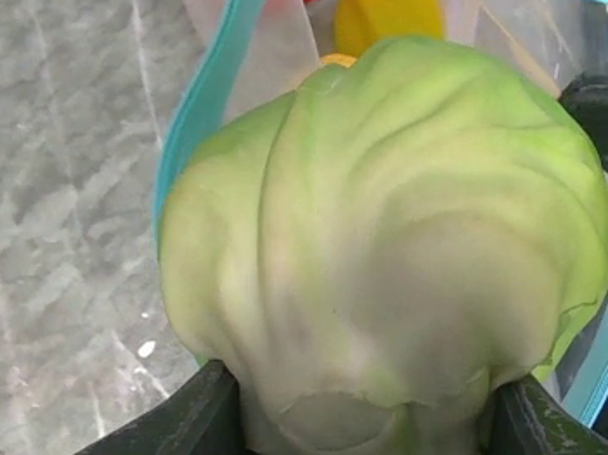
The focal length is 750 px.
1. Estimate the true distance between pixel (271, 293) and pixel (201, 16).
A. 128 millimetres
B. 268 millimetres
B. 268 millimetres
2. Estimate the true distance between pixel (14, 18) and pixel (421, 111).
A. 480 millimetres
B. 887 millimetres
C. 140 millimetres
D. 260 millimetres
D. 260 millimetres
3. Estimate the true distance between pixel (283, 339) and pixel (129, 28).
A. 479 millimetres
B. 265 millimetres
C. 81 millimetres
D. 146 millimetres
B. 265 millimetres
